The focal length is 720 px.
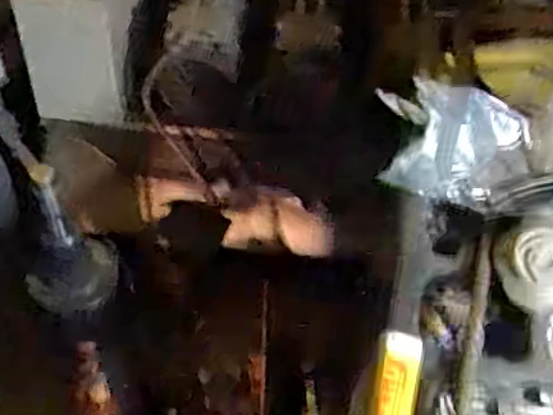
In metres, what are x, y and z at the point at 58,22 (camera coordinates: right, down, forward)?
(-0.355, -0.301, 1.152)

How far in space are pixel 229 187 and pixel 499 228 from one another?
29.57 inches

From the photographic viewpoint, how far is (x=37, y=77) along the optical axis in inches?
48.30

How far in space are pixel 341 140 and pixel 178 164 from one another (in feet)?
0.988

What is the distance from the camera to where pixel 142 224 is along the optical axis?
4.483ft

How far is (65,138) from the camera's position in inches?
50.84

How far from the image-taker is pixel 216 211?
137.0cm

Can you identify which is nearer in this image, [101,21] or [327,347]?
[101,21]

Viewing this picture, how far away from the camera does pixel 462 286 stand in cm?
63.4

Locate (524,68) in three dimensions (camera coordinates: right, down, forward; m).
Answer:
(0.272, -0.153, 0.799)

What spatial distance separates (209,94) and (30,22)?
325mm

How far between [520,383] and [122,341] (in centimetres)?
91.6

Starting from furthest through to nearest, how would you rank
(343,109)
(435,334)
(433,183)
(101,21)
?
(343,109) → (101,21) → (433,183) → (435,334)

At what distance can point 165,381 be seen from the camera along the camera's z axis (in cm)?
131.9

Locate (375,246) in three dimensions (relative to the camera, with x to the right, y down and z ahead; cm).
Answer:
(19.0, 7.5, 138.3)

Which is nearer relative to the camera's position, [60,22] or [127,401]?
[60,22]

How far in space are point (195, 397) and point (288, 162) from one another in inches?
18.49

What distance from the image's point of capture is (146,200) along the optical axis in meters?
1.343

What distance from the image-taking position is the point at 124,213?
1.353 m

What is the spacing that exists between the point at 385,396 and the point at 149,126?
0.858 m

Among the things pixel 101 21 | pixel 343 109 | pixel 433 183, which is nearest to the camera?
pixel 433 183

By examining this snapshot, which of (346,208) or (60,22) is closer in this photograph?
(60,22)

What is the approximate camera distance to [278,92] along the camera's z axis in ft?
4.224
